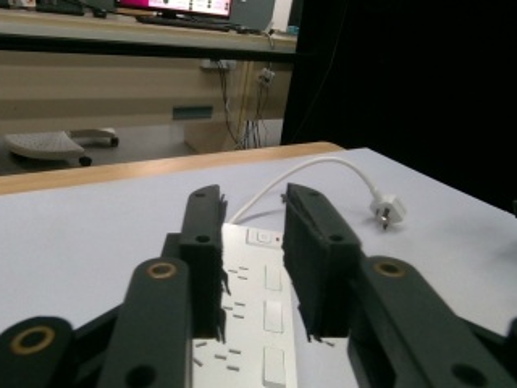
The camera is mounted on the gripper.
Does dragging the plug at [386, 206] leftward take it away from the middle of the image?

no

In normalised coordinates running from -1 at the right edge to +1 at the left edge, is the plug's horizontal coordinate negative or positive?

negative

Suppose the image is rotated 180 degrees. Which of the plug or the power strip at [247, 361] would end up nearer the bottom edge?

the plug

